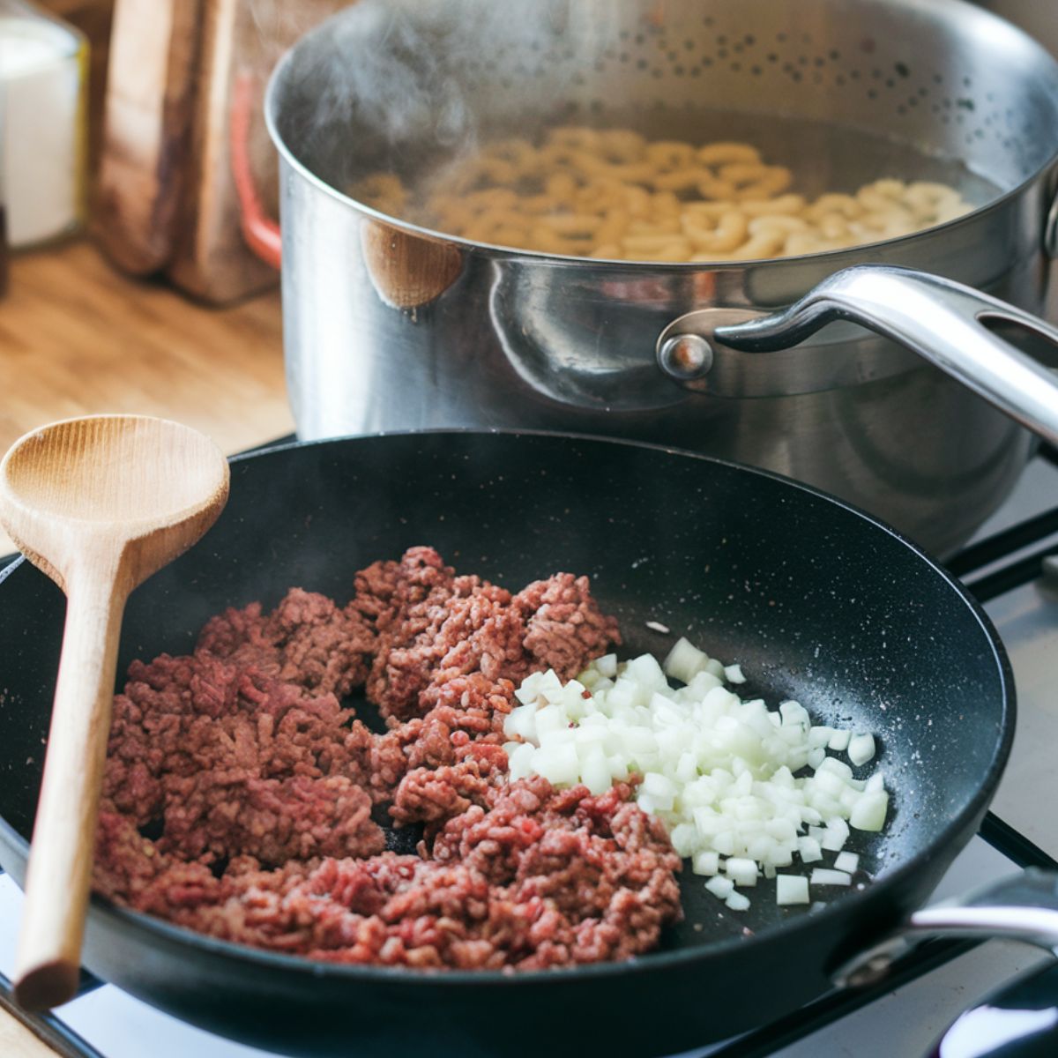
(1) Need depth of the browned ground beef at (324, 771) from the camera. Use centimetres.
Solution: roughly 64.4 cm
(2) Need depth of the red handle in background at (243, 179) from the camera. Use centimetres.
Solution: roughly 91.0 cm
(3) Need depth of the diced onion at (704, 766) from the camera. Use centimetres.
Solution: roughly 64.5 cm
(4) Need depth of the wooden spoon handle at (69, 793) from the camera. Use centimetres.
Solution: roughly 53.7 cm
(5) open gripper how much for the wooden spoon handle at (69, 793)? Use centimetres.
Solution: roughly 1.4 cm
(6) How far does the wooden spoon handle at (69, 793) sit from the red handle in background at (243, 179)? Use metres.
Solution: roughly 0.427 m
